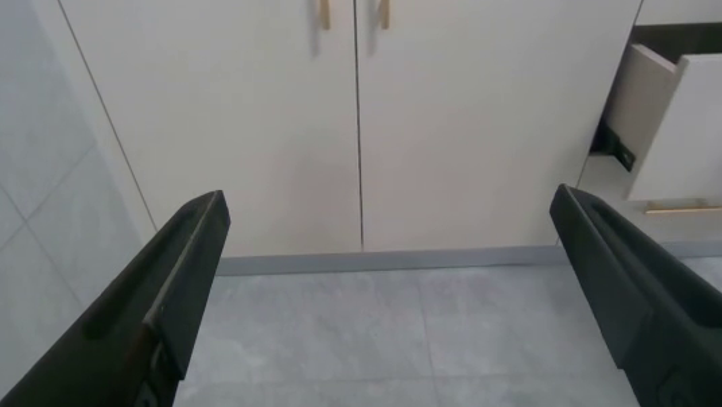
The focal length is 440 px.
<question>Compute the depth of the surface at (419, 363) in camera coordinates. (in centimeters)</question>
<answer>77.7</answer>
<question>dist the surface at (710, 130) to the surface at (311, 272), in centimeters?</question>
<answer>73.0</answer>
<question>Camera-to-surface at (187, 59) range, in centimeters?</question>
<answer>61.2</answer>
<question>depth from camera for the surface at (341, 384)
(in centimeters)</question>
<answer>74.8</answer>
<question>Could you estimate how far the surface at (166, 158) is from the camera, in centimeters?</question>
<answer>70.8</answer>
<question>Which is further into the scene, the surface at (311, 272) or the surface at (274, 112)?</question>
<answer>surface at (311, 272)</answer>
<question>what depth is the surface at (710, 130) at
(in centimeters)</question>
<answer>57.2</answer>
